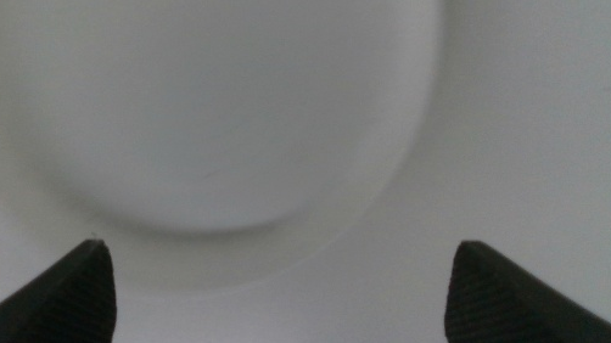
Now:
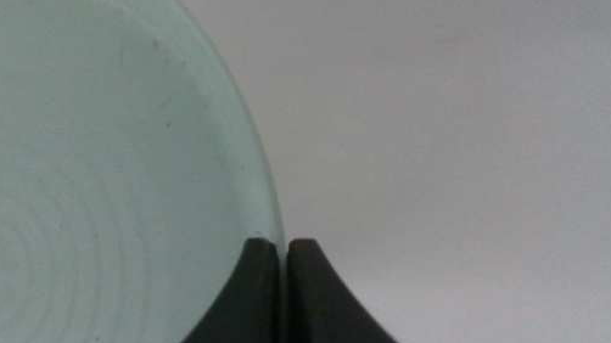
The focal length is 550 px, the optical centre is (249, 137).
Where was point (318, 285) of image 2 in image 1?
on the gripper
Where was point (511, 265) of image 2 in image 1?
out of view
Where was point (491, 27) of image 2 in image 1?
out of view
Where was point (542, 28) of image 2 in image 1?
out of view
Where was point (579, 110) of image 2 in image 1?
out of view
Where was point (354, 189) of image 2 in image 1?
out of view
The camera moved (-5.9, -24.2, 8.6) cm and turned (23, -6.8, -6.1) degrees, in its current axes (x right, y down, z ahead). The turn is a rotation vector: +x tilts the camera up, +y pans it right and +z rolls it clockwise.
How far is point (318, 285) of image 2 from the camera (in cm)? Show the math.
In image 1: it moves with the camera, so can't triangulate
Depth ≈ 9.4 cm
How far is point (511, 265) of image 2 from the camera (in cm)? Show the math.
In image 1: out of view, so can't triangulate
Depth ≈ 20.6 cm
